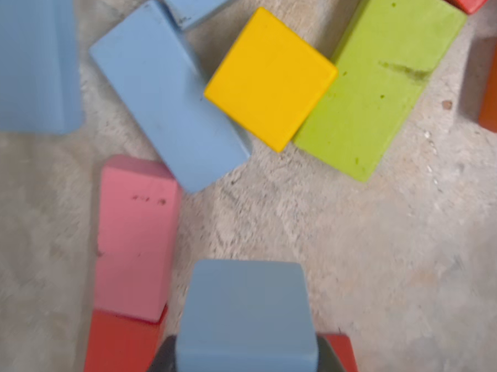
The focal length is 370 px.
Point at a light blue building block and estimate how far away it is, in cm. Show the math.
Position in the image: (248, 338)
Edge pixels: (175, 357), (317, 357)
Size in pixels = 317 - 175 = 142 px
Real size: about 2.7 cm
Depth = focal length * real size / size in pixels = 370 * 2.7 / 142 = 7.0 cm
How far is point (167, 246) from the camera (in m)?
0.139
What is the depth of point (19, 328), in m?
0.170
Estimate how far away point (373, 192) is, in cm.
14.3
